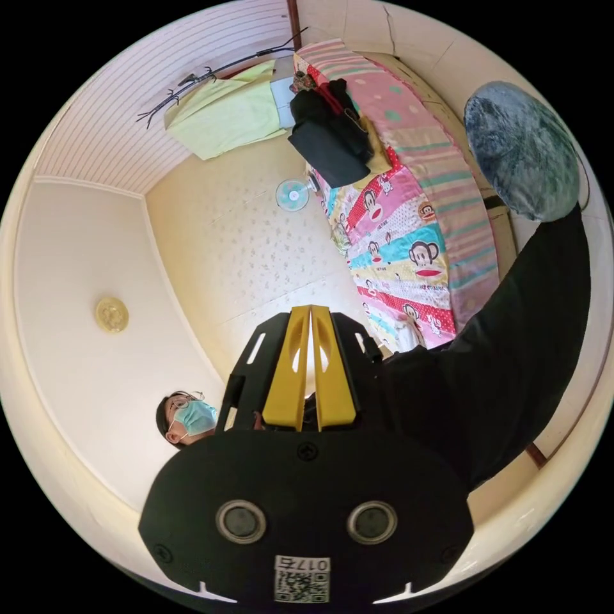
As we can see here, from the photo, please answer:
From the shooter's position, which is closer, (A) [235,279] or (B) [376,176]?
(B) [376,176]

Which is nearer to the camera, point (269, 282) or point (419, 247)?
point (419, 247)

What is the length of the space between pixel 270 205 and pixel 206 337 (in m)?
2.187

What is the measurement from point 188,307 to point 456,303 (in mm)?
3118

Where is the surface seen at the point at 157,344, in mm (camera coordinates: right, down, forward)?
(-1958, 403, 1848)

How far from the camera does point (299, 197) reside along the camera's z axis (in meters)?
1.784

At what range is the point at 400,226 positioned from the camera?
694mm

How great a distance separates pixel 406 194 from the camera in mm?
525

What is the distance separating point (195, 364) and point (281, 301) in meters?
1.674

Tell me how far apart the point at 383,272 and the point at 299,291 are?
4.399ft

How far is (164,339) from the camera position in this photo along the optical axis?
6.534ft

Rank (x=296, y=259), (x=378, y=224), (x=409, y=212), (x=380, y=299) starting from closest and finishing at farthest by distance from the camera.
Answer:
(x=409, y=212) → (x=378, y=224) → (x=380, y=299) → (x=296, y=259)

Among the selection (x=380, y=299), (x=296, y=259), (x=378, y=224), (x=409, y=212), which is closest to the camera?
(x=409, y=212)

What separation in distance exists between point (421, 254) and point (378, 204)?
36.1 cm

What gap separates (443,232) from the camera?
0.489 m

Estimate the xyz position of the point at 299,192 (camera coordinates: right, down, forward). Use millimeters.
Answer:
(-75, -1368, 1744)

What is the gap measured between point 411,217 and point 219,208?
96.40 inches

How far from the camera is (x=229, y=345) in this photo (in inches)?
103.38

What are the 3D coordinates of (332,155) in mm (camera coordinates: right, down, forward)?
(108, -639, 552)

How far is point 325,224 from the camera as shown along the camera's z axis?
209.8 cm

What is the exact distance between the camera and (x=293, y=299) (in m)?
2.370

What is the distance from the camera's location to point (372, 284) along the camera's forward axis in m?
1.566

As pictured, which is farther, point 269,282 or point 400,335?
point 269,282
